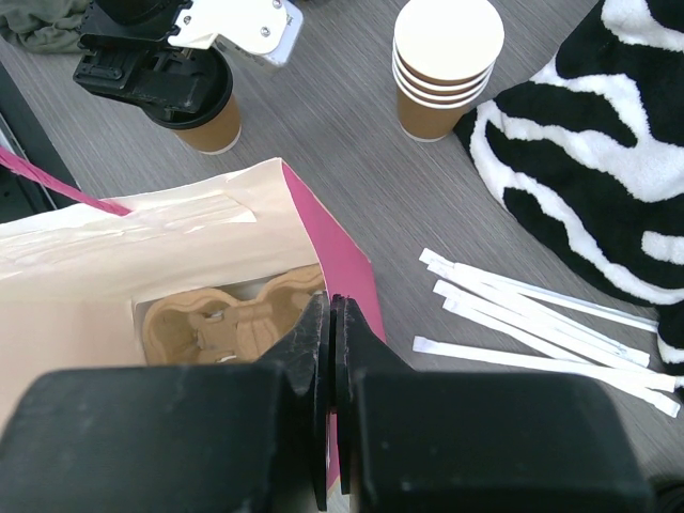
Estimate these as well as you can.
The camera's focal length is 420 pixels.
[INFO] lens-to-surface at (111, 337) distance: 333 mm
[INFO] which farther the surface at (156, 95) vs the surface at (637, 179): the surface at (637, 179)
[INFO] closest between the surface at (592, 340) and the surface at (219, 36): the surface at (219, 36)
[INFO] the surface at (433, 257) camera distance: 430 mm
